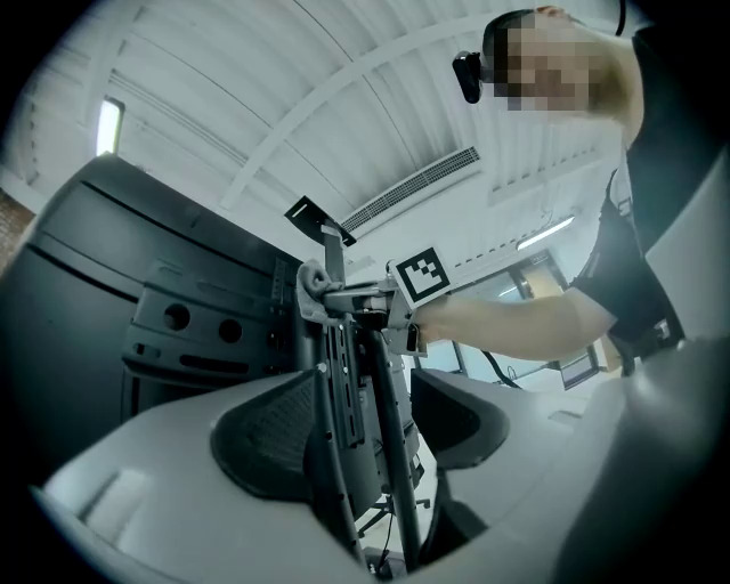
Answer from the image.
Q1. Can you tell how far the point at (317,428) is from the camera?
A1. 0.179 m

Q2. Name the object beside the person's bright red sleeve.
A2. The sleeve is dark, not red.

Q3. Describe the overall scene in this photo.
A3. A fisheye view looks up inside a room with a white, beamed ceiling and bright strip lights. A person in a dark top reaches an arm towards a device carrying a square black-and-white marker. A large dark panel stands on the left, and pale casing with dark pads fills the lower part of the view.

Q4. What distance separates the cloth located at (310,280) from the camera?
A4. 0.256 m

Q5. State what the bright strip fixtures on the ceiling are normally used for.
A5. They are normally used to light up the room.

